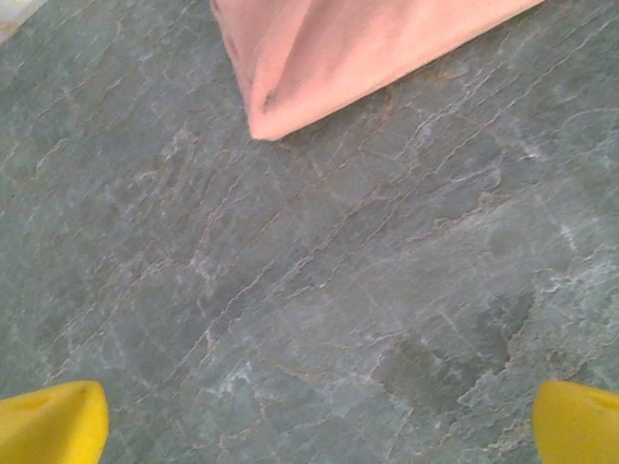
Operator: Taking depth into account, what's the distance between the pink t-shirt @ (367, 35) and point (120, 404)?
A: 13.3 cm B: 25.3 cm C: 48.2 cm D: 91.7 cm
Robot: B
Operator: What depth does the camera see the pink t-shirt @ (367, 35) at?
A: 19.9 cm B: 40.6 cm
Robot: A
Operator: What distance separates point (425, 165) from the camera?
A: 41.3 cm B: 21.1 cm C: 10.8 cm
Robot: B
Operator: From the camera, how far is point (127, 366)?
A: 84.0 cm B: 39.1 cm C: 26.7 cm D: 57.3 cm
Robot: C
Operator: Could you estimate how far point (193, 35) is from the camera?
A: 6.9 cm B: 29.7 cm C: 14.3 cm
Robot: B
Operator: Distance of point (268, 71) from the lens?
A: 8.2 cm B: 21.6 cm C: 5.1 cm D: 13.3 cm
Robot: B
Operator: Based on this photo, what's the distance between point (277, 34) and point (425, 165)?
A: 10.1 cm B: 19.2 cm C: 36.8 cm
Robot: A
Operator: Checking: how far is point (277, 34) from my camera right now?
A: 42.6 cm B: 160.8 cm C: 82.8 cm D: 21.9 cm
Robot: D
